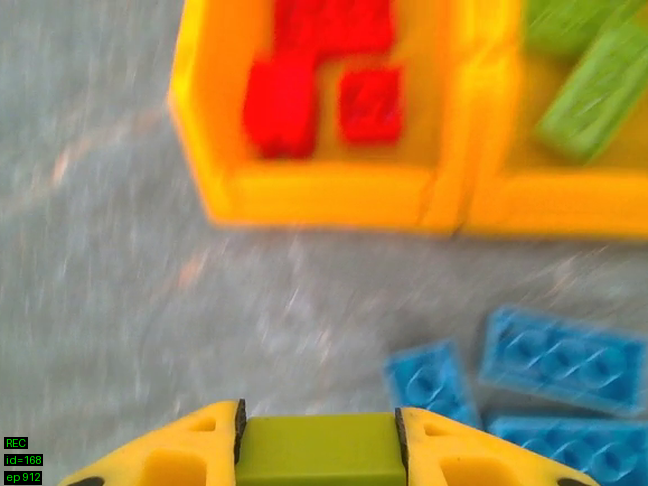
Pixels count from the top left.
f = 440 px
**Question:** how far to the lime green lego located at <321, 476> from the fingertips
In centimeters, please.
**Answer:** 2.7

